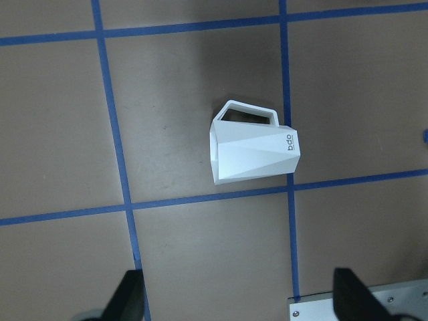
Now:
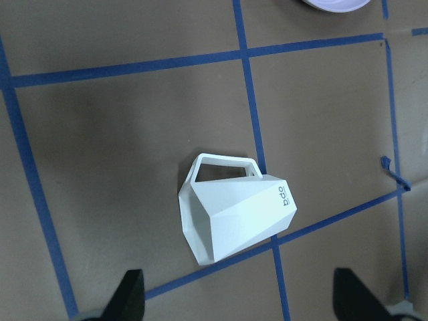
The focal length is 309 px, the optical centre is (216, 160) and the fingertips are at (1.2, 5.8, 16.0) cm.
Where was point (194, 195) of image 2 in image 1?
[212, 129]
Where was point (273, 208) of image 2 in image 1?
[277, 150]
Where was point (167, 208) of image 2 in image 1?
[200, 139]
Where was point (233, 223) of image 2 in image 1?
[238, 154]
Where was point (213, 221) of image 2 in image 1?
[220, 148]
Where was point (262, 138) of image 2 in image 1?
[290, 95]
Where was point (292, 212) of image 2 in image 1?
[296, 157]
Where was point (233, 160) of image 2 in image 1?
[257, 109]
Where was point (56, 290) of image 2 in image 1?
[118, 181]
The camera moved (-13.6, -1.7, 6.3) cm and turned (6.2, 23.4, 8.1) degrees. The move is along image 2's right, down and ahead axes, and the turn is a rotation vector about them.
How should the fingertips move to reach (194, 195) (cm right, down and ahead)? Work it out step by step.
Same point in image 1: (212, 129)
Lens distortion: small
With the camera's turn undone = (212, 129) rotated by (-6.2, -23.4, -8.1) degrees = (76, 172)
Disparity in x = 76 − 194 = -118 px
Pixels from centre = 76 − 216 = -140 px
Depth = (focal length × move right − pixels from centre × move ahead) / disparity = (309 × (-13.6) − (-140) × 6.3) / (-118) = (-4202.4 − (-882)) / (-118) = -3320.4 / (-118) = 28.1 cm
Right of the camera = (x − centre x) × depth / focal length = (194 − 216) × 28.1 / 309 = -2.0 cm
Down from the camera = (y − centre y) × depth / focal length = (195 − 160) × 28.1 / 309 = 3.2 cm
From the fingertips = (right, down, depth) − fingertips = (-2.0, 3.2, 28.1) − (1.2, 5.8, 16.0) = (-3.2, -2.6, 12.1) cm
Between the fingers? no
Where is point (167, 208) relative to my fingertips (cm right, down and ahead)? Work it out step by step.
Same point in image 1: (200, 139)
Lens distortion: small
With the camera's turn undone = (200, 139) rotated by (-6.2, -23.4, -8.1) degrees = (63, 185)
Disparity in x = 63 − 167 = -104 px
Pixels from centre = 63 − 216 = -153 px
Depth = (focal length × move right − pixels from centre × move ahead) / disparity = (309 × (-13.6) − (-153) × 6.3) / (-104) = (-4202.4 − (-963.9)) / (-104) = -3238.5 / (-104) = 31.1 cm
Right of the camera = (x − centre x) × depth / focal length = (167 − 216) × 31.1 / 309 = -4.9 cm
Down from the camera = (y − centre y) × depth / focal length = (208 − 160) × 31.1 / 309 = 4.8 cm
From the fingertips = (right, down, depth) − fingertips = (-4.9, 4.8, 31.1) − (1.2, 5.8, 16.0) = (-6.1, -1.0, 15.1) cm
Between the fingers? no
